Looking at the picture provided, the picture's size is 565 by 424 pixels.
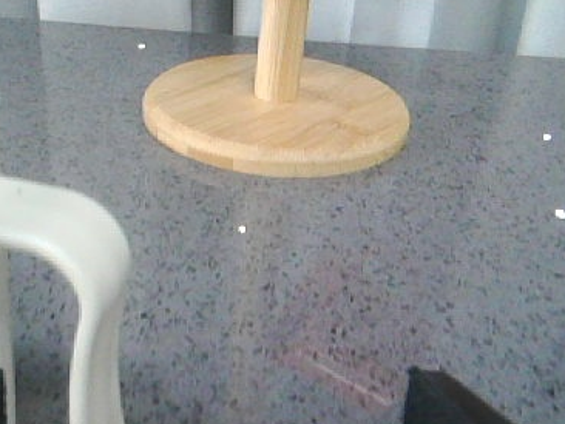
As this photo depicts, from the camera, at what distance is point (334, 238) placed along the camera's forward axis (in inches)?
11.56

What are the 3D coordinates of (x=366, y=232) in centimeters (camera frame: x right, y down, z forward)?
(3.2, 0.8, 30.1)

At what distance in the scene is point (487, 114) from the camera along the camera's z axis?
1.372 feet

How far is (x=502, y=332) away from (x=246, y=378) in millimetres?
88

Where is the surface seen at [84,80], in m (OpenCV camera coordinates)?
(-0.109, -0.072, 0.413)

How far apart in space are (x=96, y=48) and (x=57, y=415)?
310 millimetres

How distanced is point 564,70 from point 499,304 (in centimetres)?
27.1

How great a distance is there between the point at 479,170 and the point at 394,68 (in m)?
0.13

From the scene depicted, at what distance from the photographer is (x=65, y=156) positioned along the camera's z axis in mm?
333

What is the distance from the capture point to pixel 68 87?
0.40 metres

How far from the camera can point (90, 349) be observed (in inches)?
5.04

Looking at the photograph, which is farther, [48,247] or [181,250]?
[181,250]

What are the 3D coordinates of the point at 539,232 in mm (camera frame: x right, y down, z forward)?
(100, 8, 314)

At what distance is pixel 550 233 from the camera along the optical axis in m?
0.31

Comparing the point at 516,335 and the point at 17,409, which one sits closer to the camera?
the point at 17,409

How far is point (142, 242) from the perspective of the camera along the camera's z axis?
0.911 feet

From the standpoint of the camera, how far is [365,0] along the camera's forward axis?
0.50 m

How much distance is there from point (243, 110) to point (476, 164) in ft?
0.36

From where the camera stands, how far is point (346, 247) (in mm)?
289

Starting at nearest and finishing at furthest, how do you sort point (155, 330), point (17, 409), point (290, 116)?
1. point (17, 409)
2. point (155, 330)
3. point (290, 116)

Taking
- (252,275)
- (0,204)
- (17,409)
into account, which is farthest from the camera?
(252,275)

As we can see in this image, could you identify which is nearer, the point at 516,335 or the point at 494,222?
the point at 516,335

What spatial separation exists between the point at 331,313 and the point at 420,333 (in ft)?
0.09
